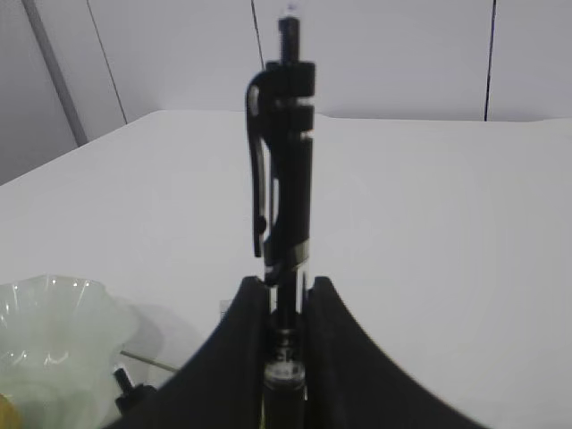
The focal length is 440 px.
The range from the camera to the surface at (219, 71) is 88.4 cm.
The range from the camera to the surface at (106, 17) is 92.8 cm.
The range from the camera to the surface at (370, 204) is 52.4 cm.
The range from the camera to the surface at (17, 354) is 35.8 cm.
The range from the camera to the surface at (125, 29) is 92.4 cm.
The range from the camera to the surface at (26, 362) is 35.5 cm.
